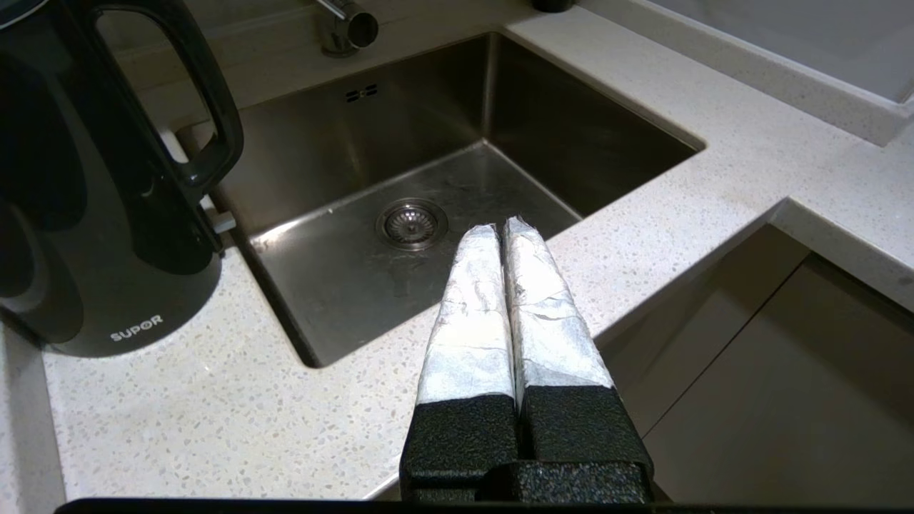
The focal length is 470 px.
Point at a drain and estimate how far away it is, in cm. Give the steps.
Location: (410, 227)
Endpoints: (375, 224), (447, 224)
Apparent span = 447 − 375 = 72 px
Actual span ≈ 11.4 cm
Distance = focal length × actual span ÷ apparent span = 470 × 11.4 ÷ 72 = 74.4 cm
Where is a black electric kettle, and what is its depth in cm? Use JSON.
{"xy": [109, 241], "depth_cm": 30.1}
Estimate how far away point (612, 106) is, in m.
0.625
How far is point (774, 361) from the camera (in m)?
0.614
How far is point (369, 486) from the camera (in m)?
0.286
